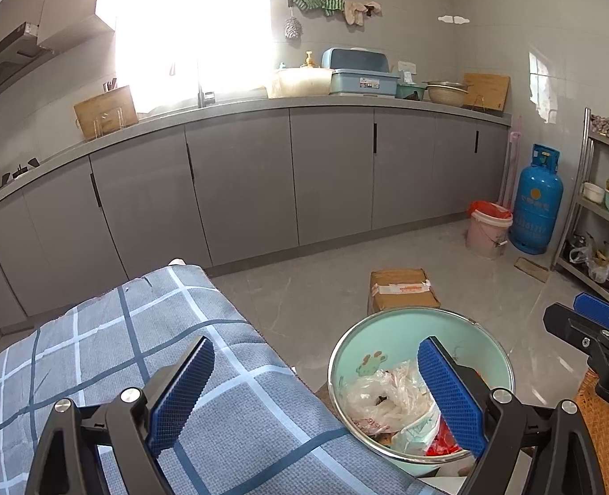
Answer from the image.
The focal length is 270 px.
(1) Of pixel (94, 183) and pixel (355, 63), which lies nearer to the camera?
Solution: pixel (94, 183)
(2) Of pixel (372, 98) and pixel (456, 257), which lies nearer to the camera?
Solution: pixel (372, 98)
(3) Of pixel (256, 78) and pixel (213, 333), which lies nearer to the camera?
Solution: pixel (213, 333)
